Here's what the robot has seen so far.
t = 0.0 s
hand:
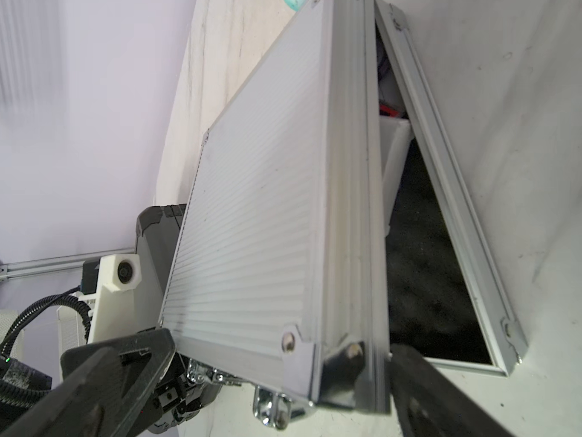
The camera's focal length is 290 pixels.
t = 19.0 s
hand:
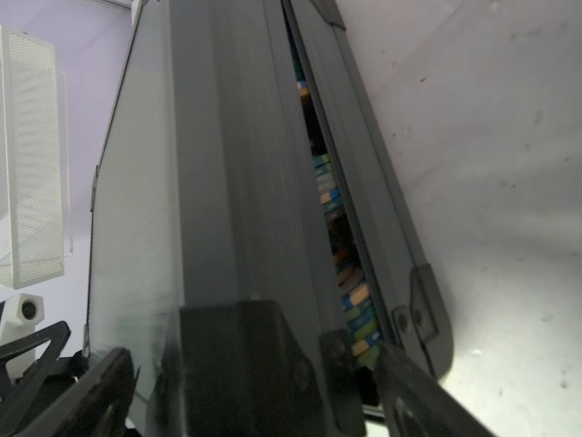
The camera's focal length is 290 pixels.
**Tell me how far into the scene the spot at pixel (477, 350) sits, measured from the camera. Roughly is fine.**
140 mm.

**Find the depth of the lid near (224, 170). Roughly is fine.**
86 mm.

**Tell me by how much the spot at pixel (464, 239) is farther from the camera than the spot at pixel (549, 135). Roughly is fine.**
23 mm.

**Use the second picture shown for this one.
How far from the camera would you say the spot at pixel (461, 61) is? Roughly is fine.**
132 mm.

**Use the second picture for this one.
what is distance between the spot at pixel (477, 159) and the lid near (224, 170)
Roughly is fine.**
109 mm.

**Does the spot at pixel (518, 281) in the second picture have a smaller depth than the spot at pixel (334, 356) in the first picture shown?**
No.

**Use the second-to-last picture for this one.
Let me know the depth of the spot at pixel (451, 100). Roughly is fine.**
187 mm.

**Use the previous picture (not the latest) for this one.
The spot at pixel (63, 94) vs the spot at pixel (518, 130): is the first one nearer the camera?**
No.

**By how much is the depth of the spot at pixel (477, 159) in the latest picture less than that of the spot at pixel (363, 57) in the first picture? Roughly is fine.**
22 mm.

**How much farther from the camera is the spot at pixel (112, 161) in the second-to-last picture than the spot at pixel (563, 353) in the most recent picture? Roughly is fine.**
483 mm.

